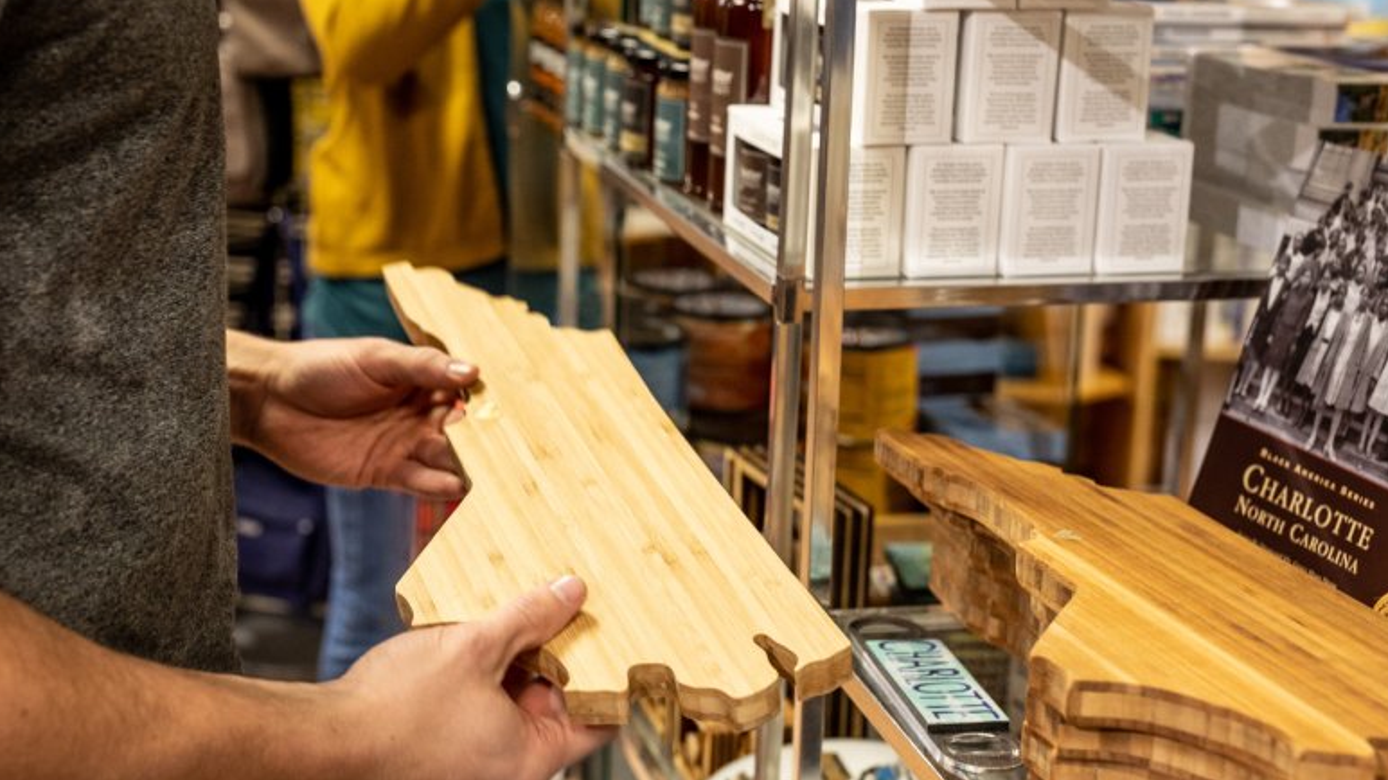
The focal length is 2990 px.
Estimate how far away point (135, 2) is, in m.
1.20
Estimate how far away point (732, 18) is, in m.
1.82
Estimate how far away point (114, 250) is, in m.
1.25
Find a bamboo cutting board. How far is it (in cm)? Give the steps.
Pixel: (601, 525)
Edges: (385, 272), (770, 712)
Apparent size = sqrt((770 - 385)^2 + (712 - 272)^2) = 585 px
Physical size ≈ 27.0 cm
Depth = focal length * physical size / apparent size = 2990 * 27.0 / 585 = 138.0 cm
